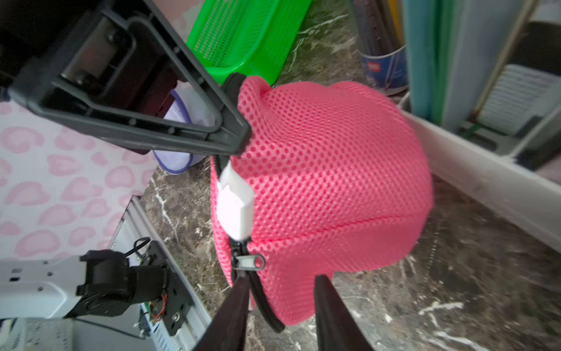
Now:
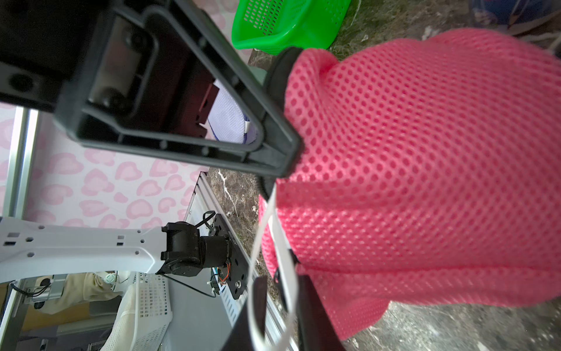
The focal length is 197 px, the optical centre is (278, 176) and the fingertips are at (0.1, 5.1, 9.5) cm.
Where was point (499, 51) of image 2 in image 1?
[362, 92]
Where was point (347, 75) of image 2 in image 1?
[278, 97]
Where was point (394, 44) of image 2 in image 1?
[306, 83]
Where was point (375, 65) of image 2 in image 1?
[295, 92]
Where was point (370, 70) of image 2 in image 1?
[292, 95]
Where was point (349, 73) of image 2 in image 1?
[279, 95]
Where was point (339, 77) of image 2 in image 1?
[272, 97]
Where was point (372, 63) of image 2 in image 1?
[293, 91]
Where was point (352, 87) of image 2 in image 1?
[281, 104]
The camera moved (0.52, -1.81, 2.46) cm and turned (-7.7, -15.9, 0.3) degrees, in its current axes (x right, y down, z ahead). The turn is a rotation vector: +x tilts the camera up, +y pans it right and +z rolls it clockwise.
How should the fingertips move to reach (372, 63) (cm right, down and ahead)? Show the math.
In image 1: (293, 91)
Lens distortion: small, but non-square pixels can throw off triangulation
Depth by eye: about 7.6 cm
Right of the camera: about 3.7 cm
Down from the camera: about -4.1 cm
From the fingertips = (right, down, depth) - fingertips = (3.7, -4.1, 7.6) - (0.1, 5.1, 9.5) = (3.6, -9.2, -1.9) cm
Between the fingers? no
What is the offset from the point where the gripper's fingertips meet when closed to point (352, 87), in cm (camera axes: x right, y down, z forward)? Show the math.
In image 1: (281, 104)
Lens distortion: small, but non-square pixels can throw off triangulation
Depth by eye: about 7.5 cm
Right of the camera: about 2.8 cm
Down from the camera: about -3.2 cm
From the fingertips = (right, down, depth) - fingertips = (2.8, -3.2, 7.5) - (0.1, 5.1, 9.5) = (2.7, -8.3, -2.0) cm
Between the fingers? no
